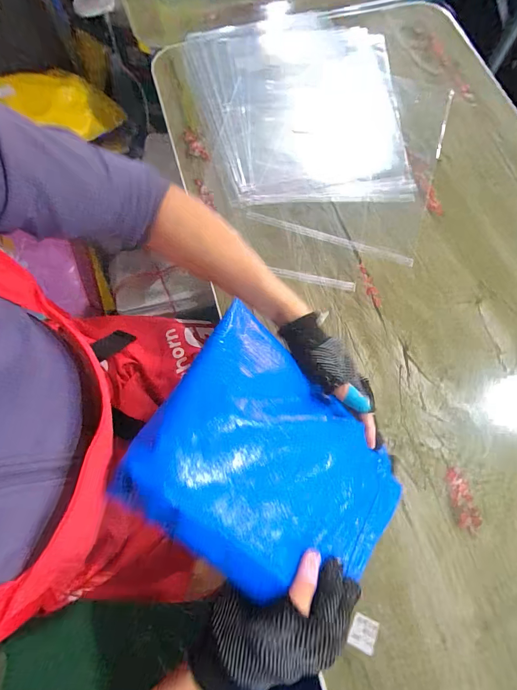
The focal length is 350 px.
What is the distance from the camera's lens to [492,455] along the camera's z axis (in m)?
0.427

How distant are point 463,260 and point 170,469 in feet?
1.618

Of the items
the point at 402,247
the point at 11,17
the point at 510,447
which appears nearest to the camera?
the point at 510,447

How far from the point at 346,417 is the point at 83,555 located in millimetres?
273

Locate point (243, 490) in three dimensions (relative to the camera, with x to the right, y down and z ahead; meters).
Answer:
(-0.013, 0.123, 0.297)

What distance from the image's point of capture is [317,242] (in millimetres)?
530

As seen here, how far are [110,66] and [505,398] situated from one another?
122.5 centimetres

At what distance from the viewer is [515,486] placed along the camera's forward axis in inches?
16.38

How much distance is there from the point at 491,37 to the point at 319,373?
1.340m

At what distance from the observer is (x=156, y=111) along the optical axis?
105.8 cm

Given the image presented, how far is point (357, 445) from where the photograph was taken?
14.12 inches

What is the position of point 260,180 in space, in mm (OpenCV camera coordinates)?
(3, -259, 556)

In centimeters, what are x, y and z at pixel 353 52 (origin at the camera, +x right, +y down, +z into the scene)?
(17.4, -53.6, 64.7)

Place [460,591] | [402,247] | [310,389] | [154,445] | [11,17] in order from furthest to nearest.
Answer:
[11,17], [402,247], [460,591], [310,389], [154,445]

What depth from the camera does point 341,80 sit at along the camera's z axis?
2.085ft

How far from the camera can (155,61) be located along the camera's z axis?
64.0 centimetres

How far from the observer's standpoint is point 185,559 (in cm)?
43.1

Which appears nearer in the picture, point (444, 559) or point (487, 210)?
point (444, 559)

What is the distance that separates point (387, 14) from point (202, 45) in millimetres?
365

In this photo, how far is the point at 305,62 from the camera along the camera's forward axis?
0.634 meters

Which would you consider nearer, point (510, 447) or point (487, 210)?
point (510, 447)

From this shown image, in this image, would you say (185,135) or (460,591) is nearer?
(460,591)

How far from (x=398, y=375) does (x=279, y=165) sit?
0.388m
